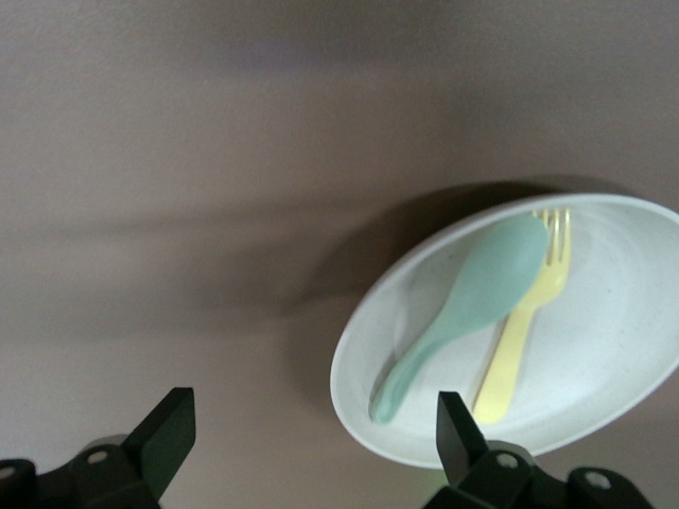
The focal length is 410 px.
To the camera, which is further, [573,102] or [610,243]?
[610,243]

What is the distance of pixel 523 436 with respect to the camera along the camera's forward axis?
0.278 meters

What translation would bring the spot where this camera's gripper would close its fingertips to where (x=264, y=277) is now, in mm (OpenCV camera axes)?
(-28, -53, 35)

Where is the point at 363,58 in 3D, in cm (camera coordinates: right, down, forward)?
(0.8, -7.3, 15.0)

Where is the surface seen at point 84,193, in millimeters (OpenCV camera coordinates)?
(-105, -27, 166)

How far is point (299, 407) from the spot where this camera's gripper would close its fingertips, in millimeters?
100

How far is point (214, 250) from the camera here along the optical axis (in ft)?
0.616

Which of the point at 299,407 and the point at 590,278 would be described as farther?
the point at 299,407

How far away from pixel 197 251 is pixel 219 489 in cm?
20.9

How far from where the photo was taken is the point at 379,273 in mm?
208

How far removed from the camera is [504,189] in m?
0.189

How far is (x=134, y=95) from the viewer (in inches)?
5.81

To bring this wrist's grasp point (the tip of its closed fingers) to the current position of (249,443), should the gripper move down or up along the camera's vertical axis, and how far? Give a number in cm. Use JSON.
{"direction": "down", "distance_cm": 6.1}

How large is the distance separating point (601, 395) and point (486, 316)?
129 millimetres

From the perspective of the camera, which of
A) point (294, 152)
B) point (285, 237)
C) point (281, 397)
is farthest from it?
point (281, 397)

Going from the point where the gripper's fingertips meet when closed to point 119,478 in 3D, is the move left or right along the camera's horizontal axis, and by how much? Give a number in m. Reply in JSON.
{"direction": "left", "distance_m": 0.043}

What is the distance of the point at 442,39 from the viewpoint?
14.9 centimetres

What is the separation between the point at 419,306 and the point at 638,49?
0.144 meters

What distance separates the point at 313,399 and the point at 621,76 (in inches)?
8.90

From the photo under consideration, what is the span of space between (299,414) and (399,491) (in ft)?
0.451

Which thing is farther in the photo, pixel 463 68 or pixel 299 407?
pixel 299 407

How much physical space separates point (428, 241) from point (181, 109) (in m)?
0.117

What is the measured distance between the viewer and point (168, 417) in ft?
0.425

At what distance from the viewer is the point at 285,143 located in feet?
0.538

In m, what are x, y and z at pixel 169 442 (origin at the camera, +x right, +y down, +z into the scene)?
(-0.056, 0.059, 0.130)

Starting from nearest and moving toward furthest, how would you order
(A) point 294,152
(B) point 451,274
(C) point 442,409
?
(C) point 442,409 < (A) point 294,152 < (B) point 451,274

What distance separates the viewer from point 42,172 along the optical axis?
15.9 centimetres
